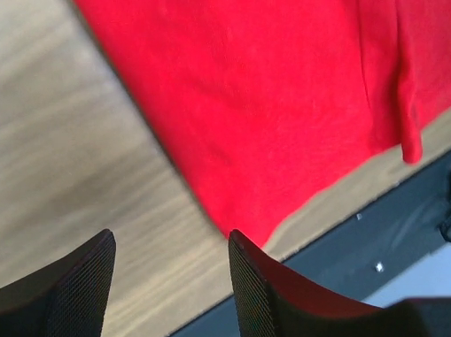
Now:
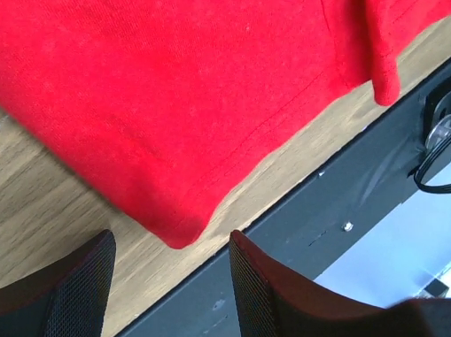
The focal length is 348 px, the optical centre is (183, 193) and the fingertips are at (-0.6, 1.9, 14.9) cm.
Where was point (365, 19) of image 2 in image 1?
[397, 102]
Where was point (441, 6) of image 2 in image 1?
out of view
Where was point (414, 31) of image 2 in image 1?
[436, 112]
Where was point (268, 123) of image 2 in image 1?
[322, 170]
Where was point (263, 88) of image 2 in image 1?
[321, 145]
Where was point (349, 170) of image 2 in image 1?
[383, 216]
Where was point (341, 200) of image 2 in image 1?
[375, 242]
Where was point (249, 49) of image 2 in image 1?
[314, 118]
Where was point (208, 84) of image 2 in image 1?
[283, 138]
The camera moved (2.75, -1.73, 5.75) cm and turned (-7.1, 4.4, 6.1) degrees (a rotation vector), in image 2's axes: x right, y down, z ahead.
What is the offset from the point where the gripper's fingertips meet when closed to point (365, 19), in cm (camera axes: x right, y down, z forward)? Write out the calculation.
Match in image 1: (397, 102)
Lens distortion: small
Without the rotation = (397, 102) rotated by (7.1, -4.4, -6.1) degrees = (357, 38)
Shift in y = 38 - 19 = 19 px
Pixels from centre = 38 - 193 = -155 px
Depth = (focal length * move down - pixels from centre * move ahead) / shift = (348 * (-1.73) - (-155) * 5.75) / 19 = (-602.04 - (-891.25)) / 19 = 289.21 / 19 = 15.2 cm
Right of the camera = (x - centre x) * depth / focal length = (365 - 183) * 15.2 / 348 = 7.9 cm
Down from the camera = (y - centre y) * depth / focal length = (19 - 193) * 15.2 / 348 = -7.6 cm
Offset = (right, down, depth) - fingertips = (7.9, -7.6, 15.2) - (-0.6, 1.9, 14.9) = (8.5, -9.5, 0.3) cm
Between the fingers? no
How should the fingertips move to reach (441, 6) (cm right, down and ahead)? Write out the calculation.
Match in image 1: out of view, so can't triangulate
Depth by eye: about 17.0 cm
Right of the camera: about 12.7 cm
Down from the camera: about -9.3 cm
Offset = (right, down, depth) - fingertips = (12.7, -9.3, 17.0) - (-0.6, 1.9, 14.9) = (13.3, -11.2, 2.1) cm
Between the fingers? no
